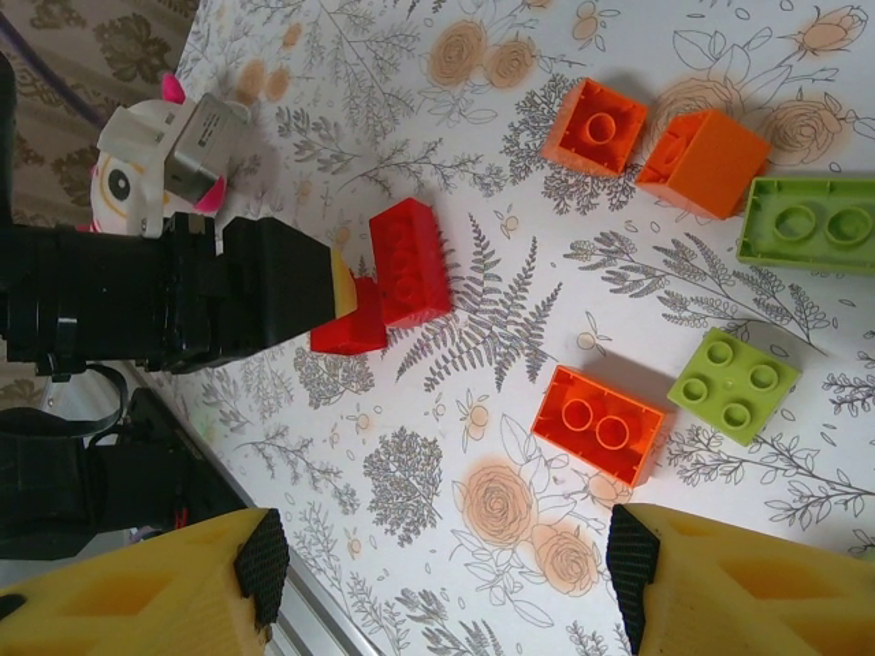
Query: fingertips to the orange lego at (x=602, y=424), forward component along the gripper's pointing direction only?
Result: Approx. 4.2 inches.
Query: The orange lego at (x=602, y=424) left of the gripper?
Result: No.
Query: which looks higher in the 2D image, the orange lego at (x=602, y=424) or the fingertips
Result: The orange lego at (x=602, y=424).
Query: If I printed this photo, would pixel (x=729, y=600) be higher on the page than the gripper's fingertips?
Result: No.
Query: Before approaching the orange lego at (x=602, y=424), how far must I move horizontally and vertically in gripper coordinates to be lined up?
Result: Right 2.5 inches / down 2.1 inches.
